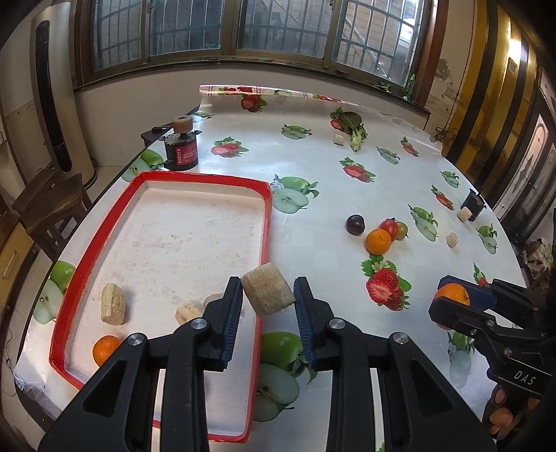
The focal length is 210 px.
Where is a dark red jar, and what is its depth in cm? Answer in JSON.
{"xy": [181, 150], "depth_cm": 31.7}
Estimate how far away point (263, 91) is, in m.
0.469
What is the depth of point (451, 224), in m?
0.340
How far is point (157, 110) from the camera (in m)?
1.238
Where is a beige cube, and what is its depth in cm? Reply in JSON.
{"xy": [338, 139], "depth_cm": 47.5}
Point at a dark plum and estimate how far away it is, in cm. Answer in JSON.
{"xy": [355, 224], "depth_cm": 27.3}
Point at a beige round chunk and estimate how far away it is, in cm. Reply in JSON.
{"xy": [267, 289], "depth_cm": 11.1}
